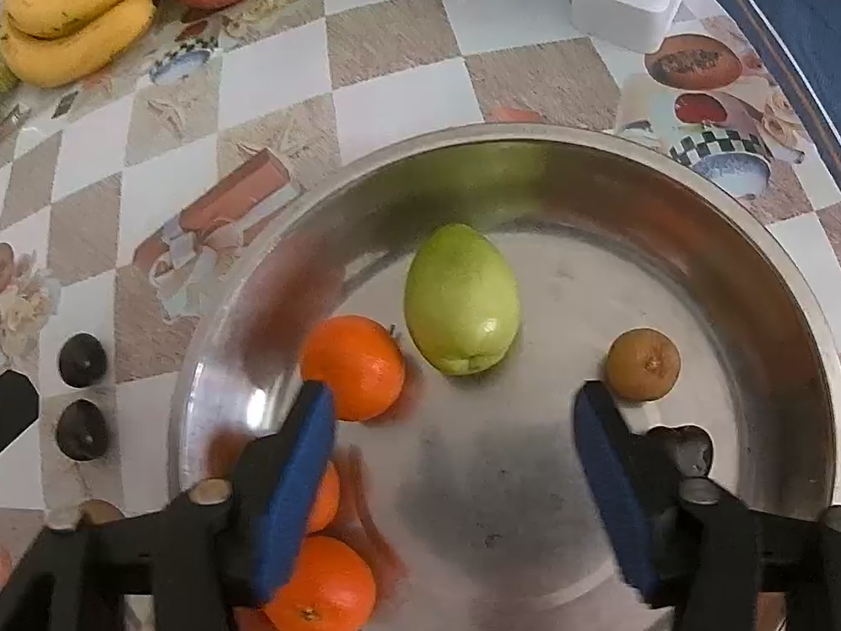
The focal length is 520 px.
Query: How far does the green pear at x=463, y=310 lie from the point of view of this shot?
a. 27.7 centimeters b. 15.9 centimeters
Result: b.
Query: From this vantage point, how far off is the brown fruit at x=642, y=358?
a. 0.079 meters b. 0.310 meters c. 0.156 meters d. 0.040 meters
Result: c.
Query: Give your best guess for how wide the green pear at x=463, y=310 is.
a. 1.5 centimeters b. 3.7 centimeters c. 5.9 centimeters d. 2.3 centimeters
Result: b.
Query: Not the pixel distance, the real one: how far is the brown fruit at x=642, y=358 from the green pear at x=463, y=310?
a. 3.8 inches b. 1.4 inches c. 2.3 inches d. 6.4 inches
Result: c.
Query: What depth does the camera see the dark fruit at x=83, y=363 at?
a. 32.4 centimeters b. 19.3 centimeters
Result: b.
